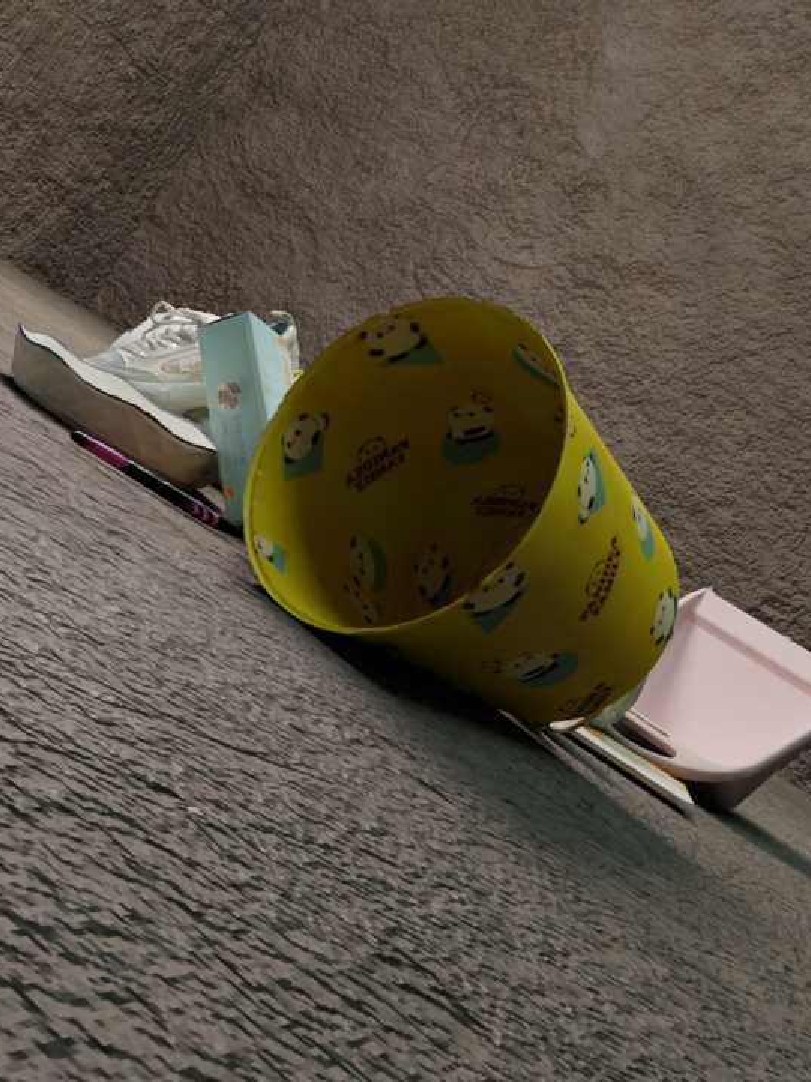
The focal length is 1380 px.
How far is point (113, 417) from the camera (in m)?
1.11
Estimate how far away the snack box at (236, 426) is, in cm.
110.6
